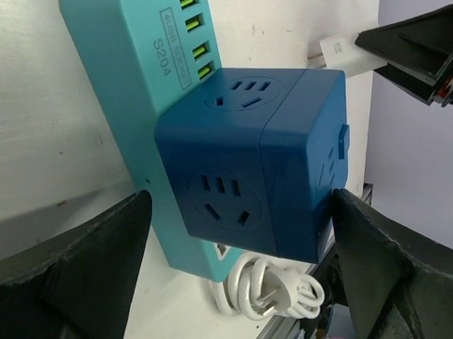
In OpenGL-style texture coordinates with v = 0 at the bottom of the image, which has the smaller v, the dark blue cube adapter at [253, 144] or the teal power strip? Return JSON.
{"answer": "the dark blue cube adapter"}
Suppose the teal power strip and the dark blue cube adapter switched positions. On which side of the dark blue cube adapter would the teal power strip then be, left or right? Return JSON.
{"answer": "right"}
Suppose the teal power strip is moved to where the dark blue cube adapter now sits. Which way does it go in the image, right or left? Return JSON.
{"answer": "right"}
